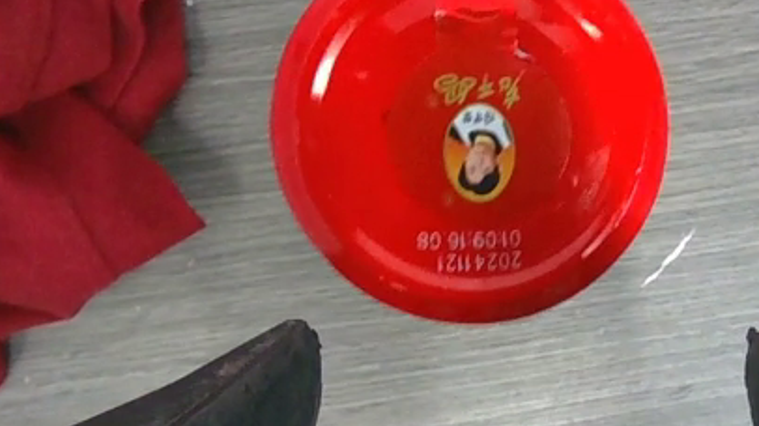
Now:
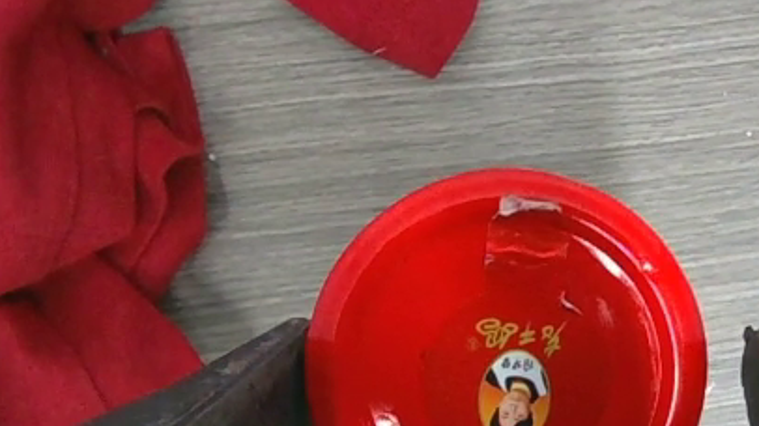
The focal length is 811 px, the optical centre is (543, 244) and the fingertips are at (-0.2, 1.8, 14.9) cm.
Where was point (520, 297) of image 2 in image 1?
[475, 50]
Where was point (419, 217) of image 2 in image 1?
out of view
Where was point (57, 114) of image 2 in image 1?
out of view
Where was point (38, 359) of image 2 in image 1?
[20, 188]
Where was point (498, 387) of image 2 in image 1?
[462, 142]
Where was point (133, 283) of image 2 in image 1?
[114, 122]
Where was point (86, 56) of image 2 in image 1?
out of view
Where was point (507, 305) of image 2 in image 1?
[463, 60]
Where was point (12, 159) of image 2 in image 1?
out of view
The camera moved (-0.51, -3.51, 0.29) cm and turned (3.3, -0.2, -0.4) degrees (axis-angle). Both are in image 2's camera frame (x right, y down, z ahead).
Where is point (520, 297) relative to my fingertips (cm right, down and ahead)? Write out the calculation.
Same point in image 1: (475, 50)
Lens distortion: small
Without the rotation = (475, 50) rotated by (-3.3, 0.2, 0.4) degrees = (480, 98)
Shift in y = 98 - 297 = -199 px
Pixels from centre = 98 - 244 = -146 px
Depth = (focal length × move down - pixels from centre × move ahead) / shift = (811 × (-3.51) - (-146) × 0.29) / (-199) = (-2846.61 - (-42.34)) / (-199) = -2804.27 / (-199) = 14.1 cm
Right of the camera = (x - centre x) × depth / focal length = (520 - 543) × 14.1 / 811 = -0.4 cm
Down from the camera = (y - centre y) × depth / focal length = (297 - 244) × 14.1 / 811 = 0.9 cm
From the fingertips = (right, down, depth) - fingertips = (-0.4, 0.9, 14.1) - (-0.2, 1.8, 14.9) = (-0.2, -0.9, -0.8) cm
Between the fingers? maybe
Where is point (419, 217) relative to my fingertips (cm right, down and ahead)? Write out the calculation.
Same point in image 1: out of view, so can't triangulate
Estimated depth ≈ 13.1 cm
Right of the camera = (x - centre x) × depth / focal length = (419 - 543) × 13.1 / 811 = -2.0 cm
Down from the camera = (y - centre y) × depth / focal length = (217 - 244) × 13.1 / 811 = -0.4 cm
From the fingertips = (right, down, depth) - fingertips = (-2.0, -0.4, 13.1) - (-0.2, 1.8, 14.9) = (-1.8, -2.2, -1.8) cm
Between the fingers? no
